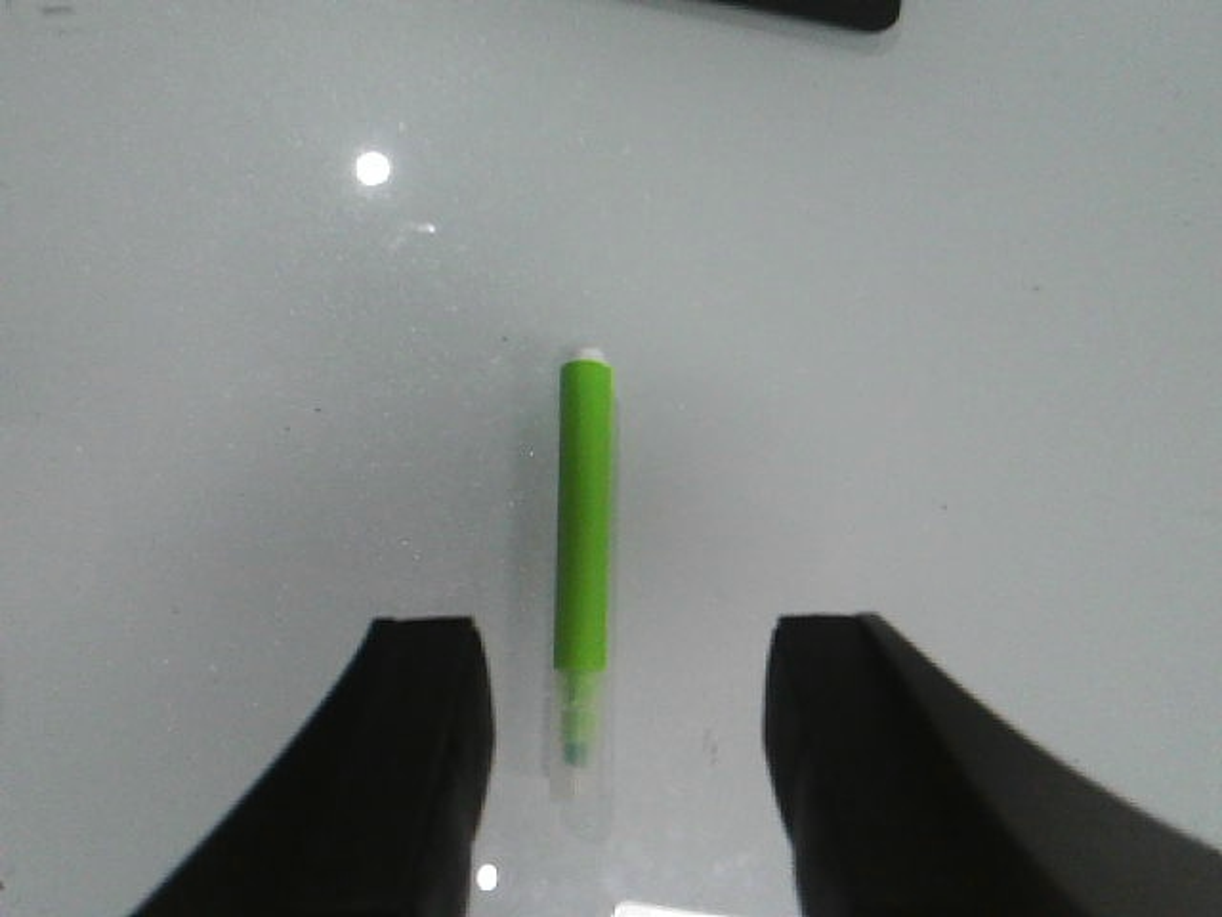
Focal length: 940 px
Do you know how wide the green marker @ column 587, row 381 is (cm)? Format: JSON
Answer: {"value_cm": 1.6}
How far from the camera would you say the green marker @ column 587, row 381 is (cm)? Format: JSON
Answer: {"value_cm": 29.2}
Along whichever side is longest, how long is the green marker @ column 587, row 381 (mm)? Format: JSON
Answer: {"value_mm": 126}
